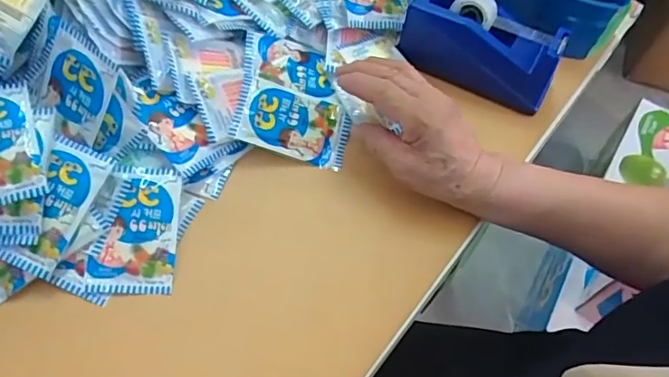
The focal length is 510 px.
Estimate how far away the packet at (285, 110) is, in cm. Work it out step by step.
Edge pixels: (240, 94), (349, 121)
True size ~ 10.4 cm
Size in the image = sqrt((349 - 240)**2 + (121 - 94)**2) = 112 px
Distance = focal length * true size / size in the image = 510 * 10.4 / 112 = 47.4 cm
